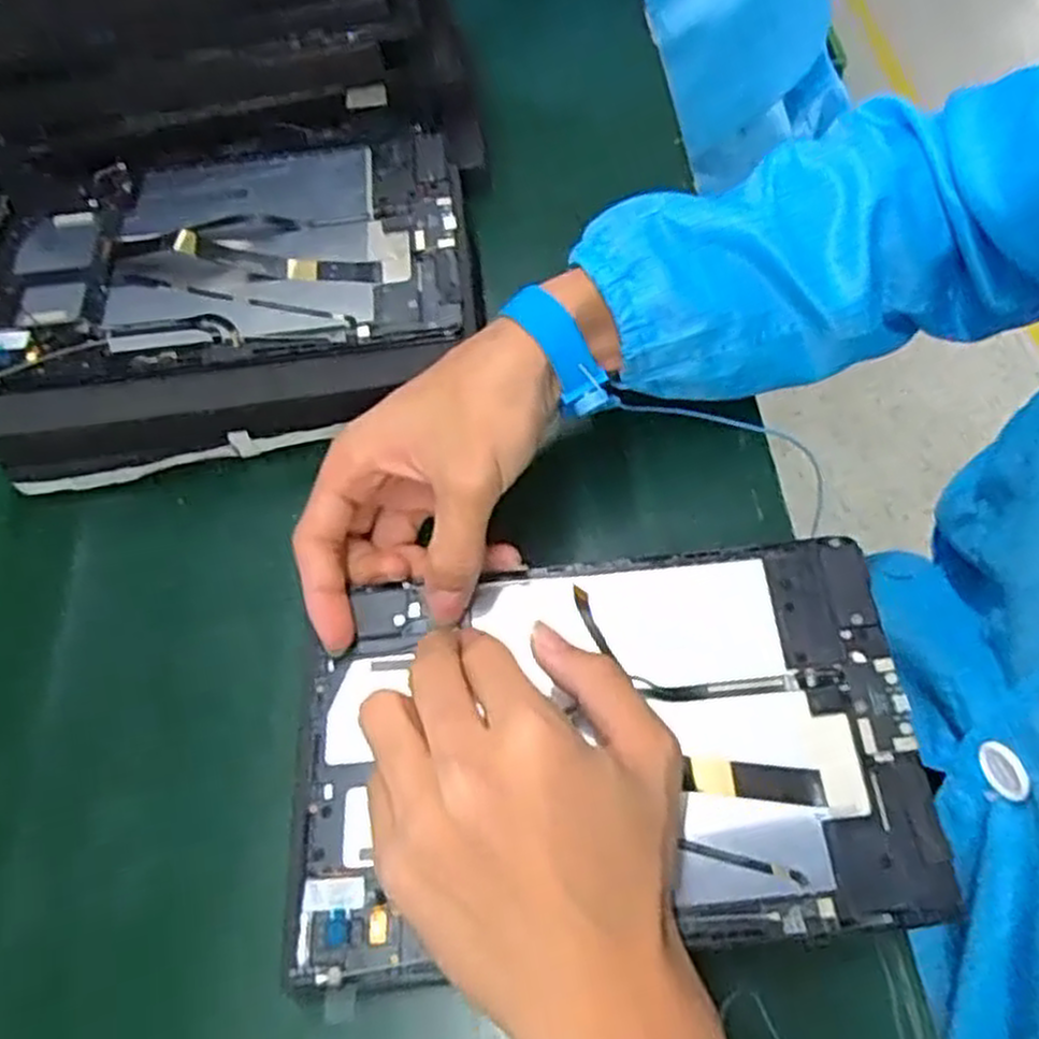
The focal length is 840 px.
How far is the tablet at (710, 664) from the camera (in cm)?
33.6
